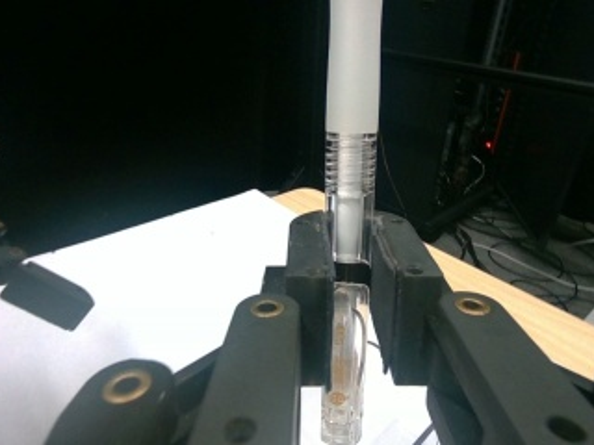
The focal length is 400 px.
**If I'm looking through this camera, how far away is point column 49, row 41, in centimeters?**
roughly 81.3cm

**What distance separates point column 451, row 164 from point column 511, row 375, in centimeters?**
roughly 168.2cm

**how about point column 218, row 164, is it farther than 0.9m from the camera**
yep

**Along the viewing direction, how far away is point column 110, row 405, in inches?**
roughly 2.1in

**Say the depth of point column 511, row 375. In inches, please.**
roughly 2.1in

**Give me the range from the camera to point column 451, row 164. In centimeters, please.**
roughly 160.4cm

